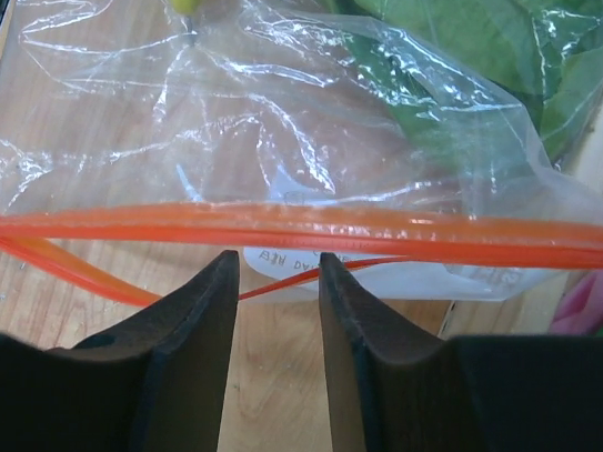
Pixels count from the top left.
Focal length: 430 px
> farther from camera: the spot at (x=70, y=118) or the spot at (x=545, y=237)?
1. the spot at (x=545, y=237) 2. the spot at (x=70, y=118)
2
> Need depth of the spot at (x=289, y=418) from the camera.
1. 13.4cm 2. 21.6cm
2
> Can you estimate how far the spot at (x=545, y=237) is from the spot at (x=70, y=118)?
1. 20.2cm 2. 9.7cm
1
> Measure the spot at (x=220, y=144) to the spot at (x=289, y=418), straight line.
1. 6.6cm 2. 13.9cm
2
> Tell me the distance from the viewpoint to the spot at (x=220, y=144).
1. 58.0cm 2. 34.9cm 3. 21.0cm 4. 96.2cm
3
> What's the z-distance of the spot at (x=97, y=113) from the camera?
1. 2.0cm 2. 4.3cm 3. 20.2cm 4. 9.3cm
3
